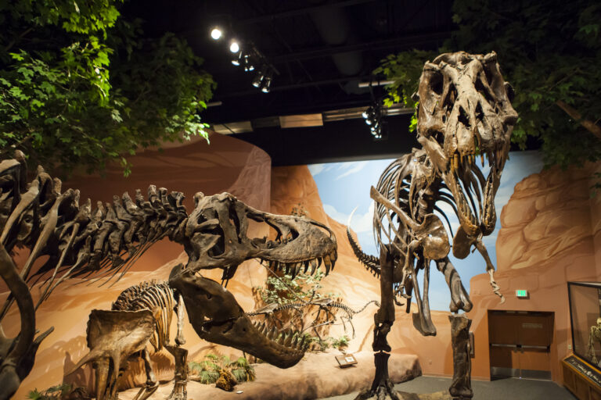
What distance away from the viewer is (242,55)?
19.5ft

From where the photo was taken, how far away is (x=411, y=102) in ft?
18.8

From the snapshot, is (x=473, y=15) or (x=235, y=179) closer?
(x=473, y=15)

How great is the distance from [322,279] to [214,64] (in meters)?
5.51

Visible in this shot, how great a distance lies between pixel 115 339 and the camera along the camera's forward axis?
418 centimetres

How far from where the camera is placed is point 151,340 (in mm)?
5312

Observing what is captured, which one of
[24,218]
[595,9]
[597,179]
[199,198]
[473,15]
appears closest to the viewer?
[24,218]

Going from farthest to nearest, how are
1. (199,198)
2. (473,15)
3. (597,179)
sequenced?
(597,179), (473,15), (199,198)

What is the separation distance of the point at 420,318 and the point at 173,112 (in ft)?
14.2

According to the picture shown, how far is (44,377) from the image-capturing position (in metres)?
4.76

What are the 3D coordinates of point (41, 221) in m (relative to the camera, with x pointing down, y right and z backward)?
(0.13, -1.60, -2.23)

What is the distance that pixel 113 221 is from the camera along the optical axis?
251cm

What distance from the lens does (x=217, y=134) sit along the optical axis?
7078mm

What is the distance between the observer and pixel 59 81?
3.87 metres

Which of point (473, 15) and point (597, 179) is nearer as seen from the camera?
point (473, 15)

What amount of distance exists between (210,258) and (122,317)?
2.50 m

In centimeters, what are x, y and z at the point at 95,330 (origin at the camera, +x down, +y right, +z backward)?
(153, -240, -422)

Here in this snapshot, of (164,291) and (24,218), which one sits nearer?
(24,218)

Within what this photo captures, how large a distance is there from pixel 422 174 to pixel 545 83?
8.10 feet

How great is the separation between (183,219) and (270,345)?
1.11m

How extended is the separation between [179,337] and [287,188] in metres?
4.94

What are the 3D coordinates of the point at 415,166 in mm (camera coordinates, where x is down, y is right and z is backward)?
(-398, 1350, -4223)

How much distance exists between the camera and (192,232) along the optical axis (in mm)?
2596
